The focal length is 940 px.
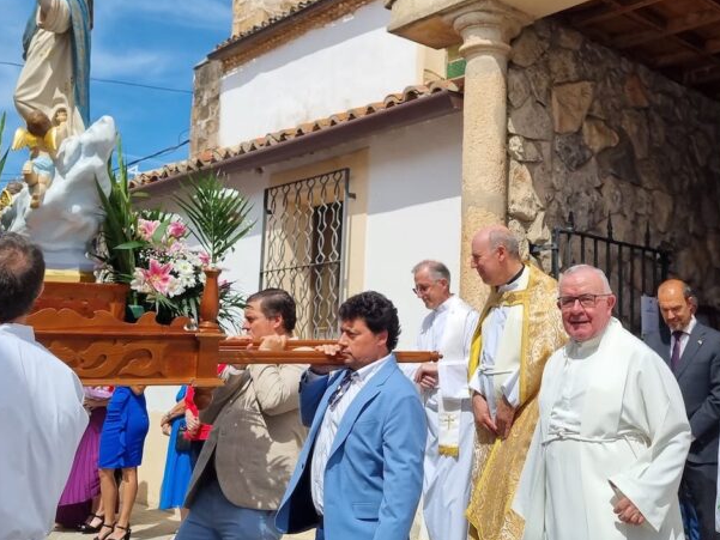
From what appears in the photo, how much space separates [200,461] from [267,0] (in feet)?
41.3

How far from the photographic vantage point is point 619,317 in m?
6.89

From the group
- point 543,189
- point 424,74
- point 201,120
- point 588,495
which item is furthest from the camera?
point 201,120

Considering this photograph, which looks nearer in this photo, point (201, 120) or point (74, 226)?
point (74, 226)

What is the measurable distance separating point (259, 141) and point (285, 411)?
5.61 meters

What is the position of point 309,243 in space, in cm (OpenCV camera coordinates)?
(-51, -28, 978)

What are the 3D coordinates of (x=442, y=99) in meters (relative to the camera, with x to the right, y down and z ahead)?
(0.66, -1.35, 7.37)

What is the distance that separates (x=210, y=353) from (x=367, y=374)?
24.3 inches

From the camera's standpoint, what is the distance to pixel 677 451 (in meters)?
3.48

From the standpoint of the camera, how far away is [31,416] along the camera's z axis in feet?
8.89

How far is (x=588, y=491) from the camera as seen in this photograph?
3566mm

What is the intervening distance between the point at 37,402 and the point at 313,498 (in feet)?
4.78

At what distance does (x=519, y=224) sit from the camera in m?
6.43

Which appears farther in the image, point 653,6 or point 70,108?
point 653,6

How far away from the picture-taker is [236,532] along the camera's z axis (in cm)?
424

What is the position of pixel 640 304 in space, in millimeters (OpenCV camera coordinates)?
(2134, 268, 7029)

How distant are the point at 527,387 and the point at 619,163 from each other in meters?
3.37

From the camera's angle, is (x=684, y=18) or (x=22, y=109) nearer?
(x=22, y=109)

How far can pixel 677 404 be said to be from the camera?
355 centimetres

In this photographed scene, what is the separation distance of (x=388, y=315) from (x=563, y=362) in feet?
2.45

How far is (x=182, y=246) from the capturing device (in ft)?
13.9

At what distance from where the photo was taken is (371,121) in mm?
8126

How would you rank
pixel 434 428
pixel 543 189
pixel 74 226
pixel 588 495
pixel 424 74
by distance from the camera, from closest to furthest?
pixel 588 495, pixel 74 226, pixel 434 428, pixel 543 189, pixel 424 74
